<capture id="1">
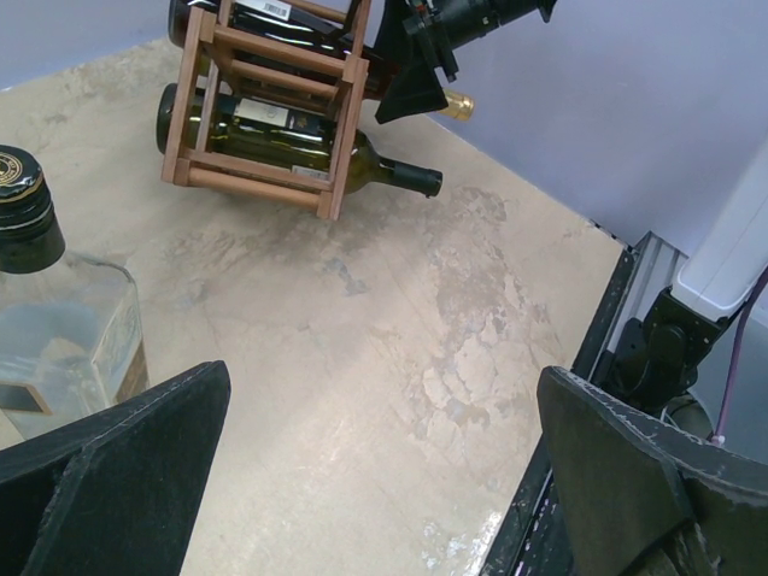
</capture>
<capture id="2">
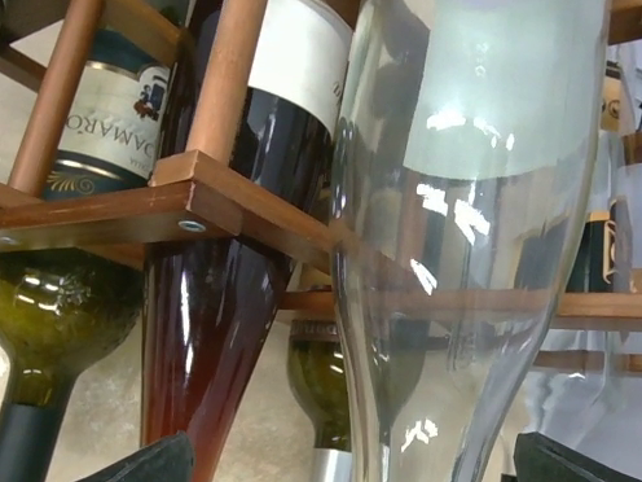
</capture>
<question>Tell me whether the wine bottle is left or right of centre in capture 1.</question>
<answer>Left</answer>
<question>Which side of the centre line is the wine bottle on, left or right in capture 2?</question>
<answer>Left</answer>
